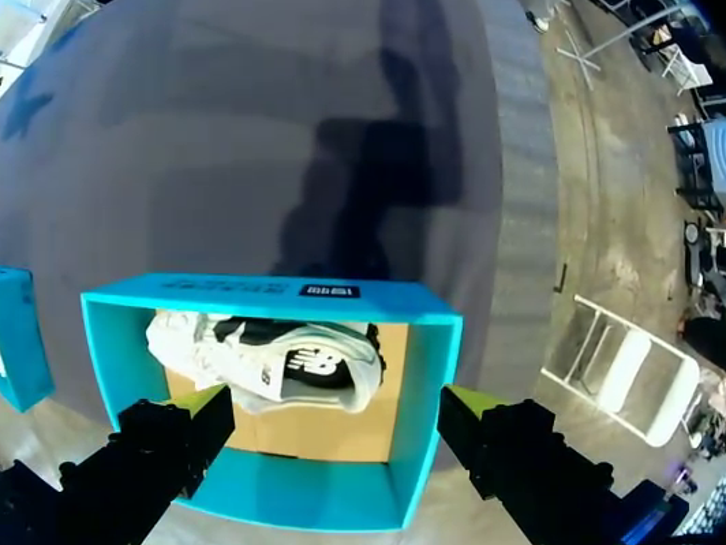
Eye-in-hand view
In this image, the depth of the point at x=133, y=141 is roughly 29.4cm.
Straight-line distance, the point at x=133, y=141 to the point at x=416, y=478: 58.3cm.
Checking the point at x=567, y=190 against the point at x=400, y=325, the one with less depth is the point at x=400, y=325.
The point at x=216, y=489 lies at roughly 27.9cm from the camera.
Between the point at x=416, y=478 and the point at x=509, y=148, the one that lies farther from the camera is the point at x=509, y=148.
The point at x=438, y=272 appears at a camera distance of 35.3cm.
